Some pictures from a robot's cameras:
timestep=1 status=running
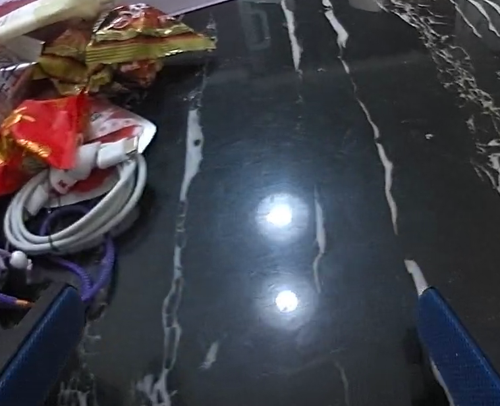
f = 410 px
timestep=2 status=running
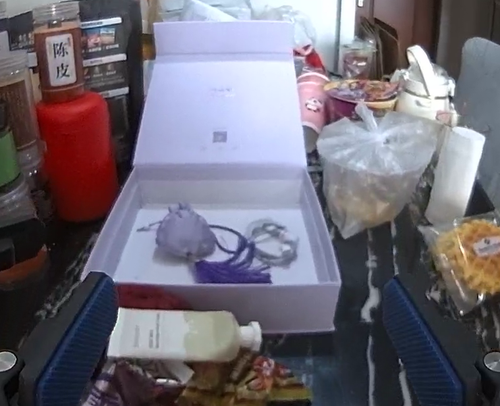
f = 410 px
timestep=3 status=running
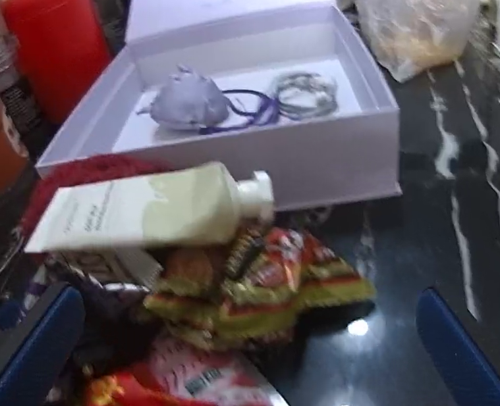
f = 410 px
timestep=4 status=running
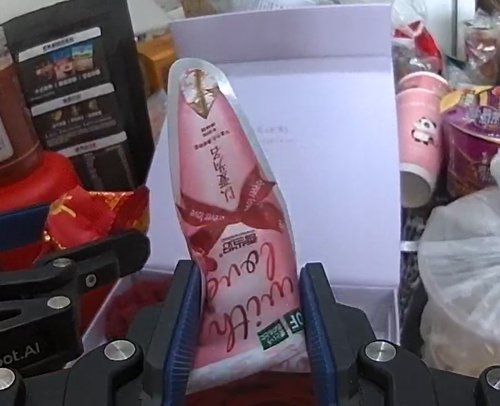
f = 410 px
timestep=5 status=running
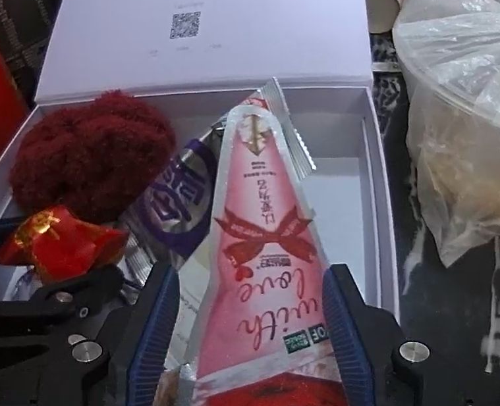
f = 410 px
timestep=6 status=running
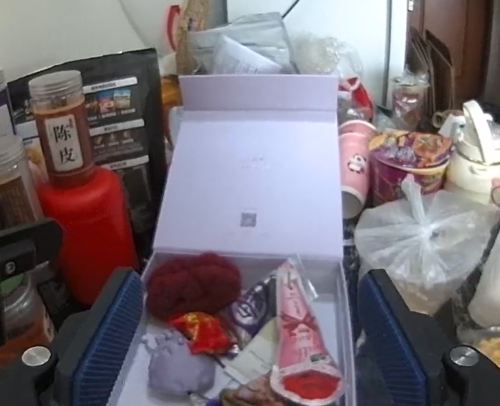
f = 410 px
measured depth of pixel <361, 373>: 0.38 metres
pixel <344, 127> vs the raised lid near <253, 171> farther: pixel <344, 127>
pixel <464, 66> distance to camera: 3.39 metres
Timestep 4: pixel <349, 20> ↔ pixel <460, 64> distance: 0.45 metres
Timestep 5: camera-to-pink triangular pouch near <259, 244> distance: 0.15 metres
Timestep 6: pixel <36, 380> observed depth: 0.08 metres
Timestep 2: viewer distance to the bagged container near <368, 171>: 0.44 metres
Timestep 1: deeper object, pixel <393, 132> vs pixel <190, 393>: pixel <393, 132>
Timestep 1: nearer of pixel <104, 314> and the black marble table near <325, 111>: pixel <104, 314>
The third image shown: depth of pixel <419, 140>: 0.27 metres
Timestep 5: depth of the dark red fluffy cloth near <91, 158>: 0.21 metres
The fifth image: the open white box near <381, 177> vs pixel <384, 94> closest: the open white box near <381, 177>
